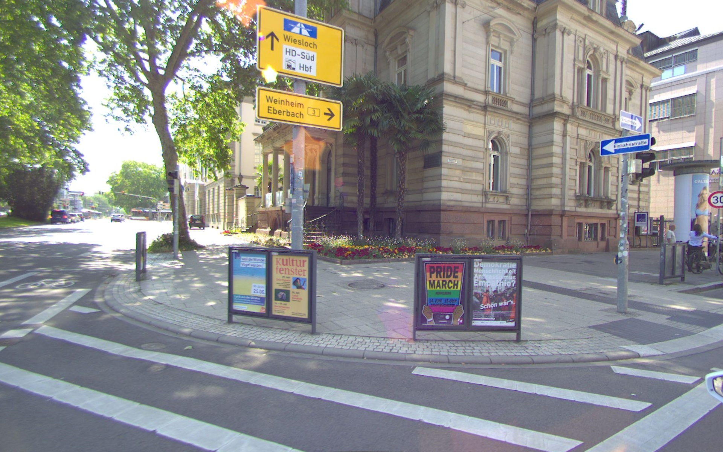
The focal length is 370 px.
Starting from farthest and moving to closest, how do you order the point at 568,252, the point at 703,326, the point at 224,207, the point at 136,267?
the point at 224,207
the point at 568,252
the point at 136,267
the point at 703,326

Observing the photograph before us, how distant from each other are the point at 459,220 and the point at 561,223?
5916 mm

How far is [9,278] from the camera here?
8.22 m

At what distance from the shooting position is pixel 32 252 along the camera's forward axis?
41.8ft

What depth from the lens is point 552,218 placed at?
60.4ft

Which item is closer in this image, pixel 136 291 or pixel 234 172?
pixel 136 291

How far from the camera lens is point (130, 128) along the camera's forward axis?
2149 centimetres

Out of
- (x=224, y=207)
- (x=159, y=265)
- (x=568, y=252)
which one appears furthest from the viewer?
(x=224, y=207)

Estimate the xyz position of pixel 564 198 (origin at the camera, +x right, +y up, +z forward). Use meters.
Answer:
(10.24, 1.48, 18.94)

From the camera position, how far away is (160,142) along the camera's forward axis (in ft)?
56.1

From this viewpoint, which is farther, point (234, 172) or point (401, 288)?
point (234, 172)

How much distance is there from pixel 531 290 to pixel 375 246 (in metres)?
6.29

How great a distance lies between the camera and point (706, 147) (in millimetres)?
31633

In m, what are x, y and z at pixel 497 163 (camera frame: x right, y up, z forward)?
(6.71, 3.15, 18.71)

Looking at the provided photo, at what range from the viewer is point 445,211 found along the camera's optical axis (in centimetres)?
1626

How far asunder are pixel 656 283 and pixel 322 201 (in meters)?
16.4

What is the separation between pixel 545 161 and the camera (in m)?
18.5

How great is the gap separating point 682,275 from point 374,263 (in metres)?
9.63

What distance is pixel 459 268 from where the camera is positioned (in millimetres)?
4936

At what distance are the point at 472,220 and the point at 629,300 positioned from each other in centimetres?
1002

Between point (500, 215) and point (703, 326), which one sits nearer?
point (703, 326)

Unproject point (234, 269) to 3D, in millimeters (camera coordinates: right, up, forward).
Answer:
(-1917, -573, 5498)

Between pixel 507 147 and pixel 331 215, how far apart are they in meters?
9.48
